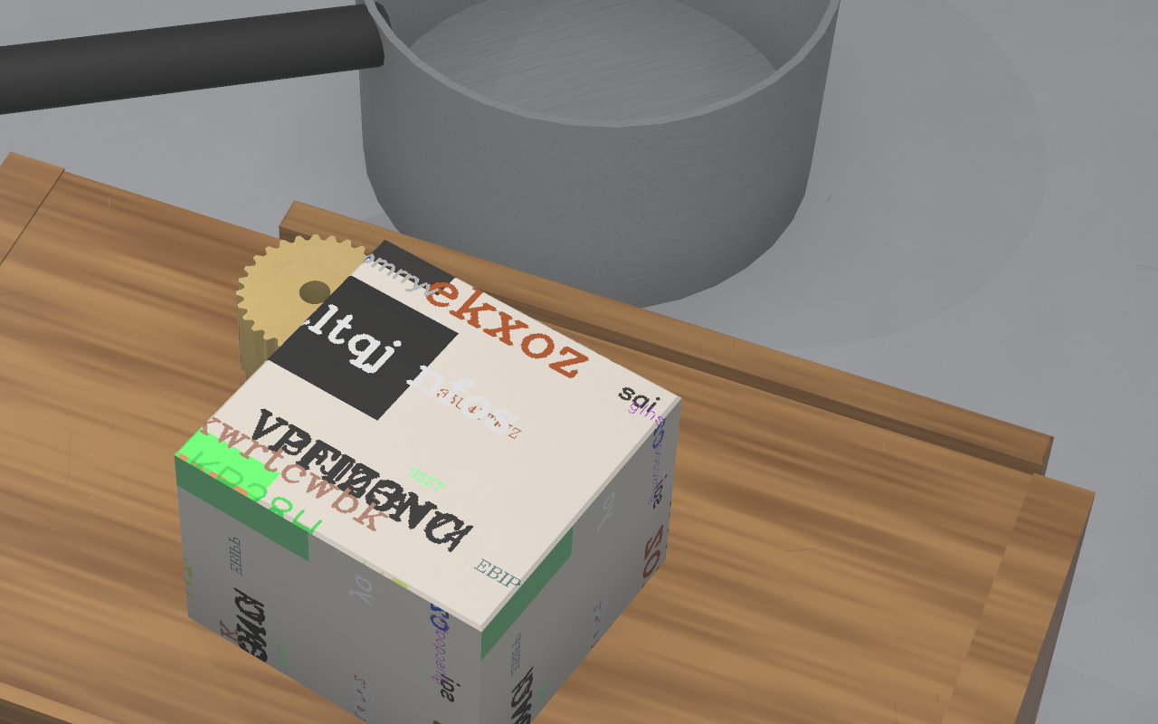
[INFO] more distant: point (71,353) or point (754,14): Point (754,14)
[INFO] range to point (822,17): 116 centimetres
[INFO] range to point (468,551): 70 centimetres
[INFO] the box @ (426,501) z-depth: 71 centimetres
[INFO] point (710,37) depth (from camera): 123 centimetres
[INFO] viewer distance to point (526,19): 123 centimetres
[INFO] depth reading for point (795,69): 110 centimetres
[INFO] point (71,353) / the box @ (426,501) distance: 14 centimetres
